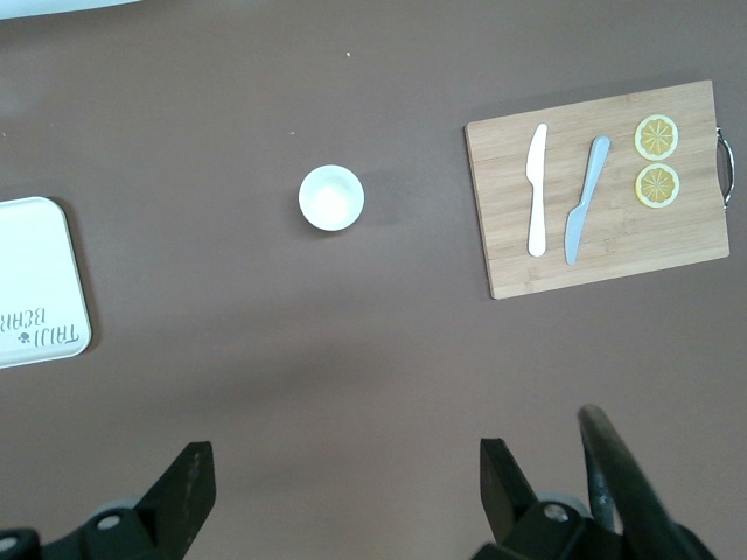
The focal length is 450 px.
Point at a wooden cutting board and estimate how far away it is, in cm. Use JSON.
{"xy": [632, 238], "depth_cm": 61.3}
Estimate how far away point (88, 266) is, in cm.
61.6
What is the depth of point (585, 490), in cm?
65.2
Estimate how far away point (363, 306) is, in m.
0.626
